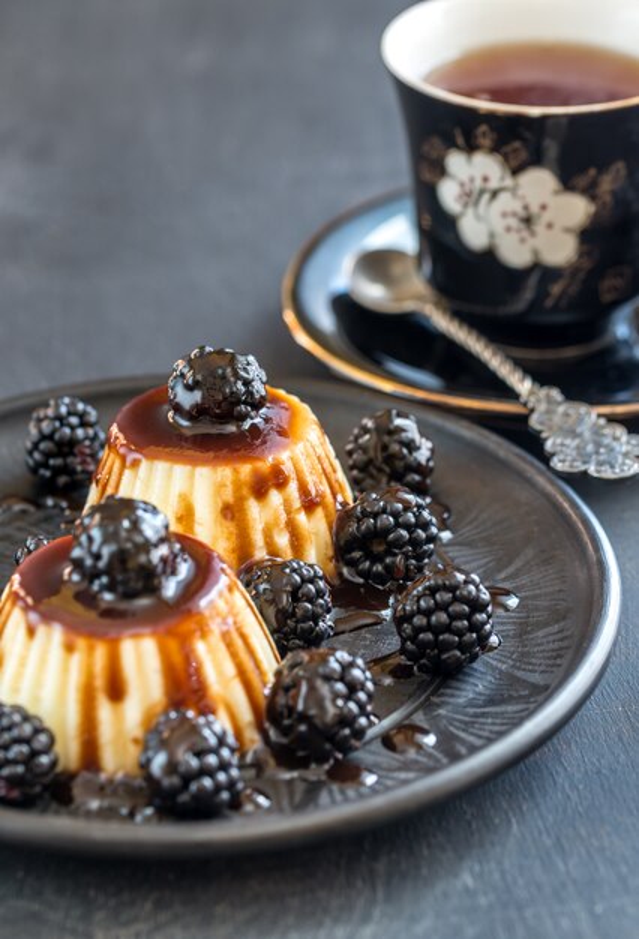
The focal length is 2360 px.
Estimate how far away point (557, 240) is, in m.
0.65
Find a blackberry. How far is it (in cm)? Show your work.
Position in the image: (125, 552)
Opposite edges: (74, 542), (188, 564)
Size in pixels = sqrt((188 - 74)**2 + (564 - 542)**2) = 116 px
True size ~ 2.5 cm
Depth = focal length * true size / size in pixels = 2360 * 2.5 / 116 = 50.9 cm
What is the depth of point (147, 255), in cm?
75.9
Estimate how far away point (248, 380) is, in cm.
56.5
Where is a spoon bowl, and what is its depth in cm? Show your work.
Position in the image: (387, 282)
Opposite edges: (350, 270), (432, 296)
Size in pixels = sqrt((432 - 350)**2 + (296 - 270)**2) = 86 px
True size ~ 2.6 cm
Depth = focal length * true size / size in pixels = 2360 * 2.6 / 86 = 71.3 cm
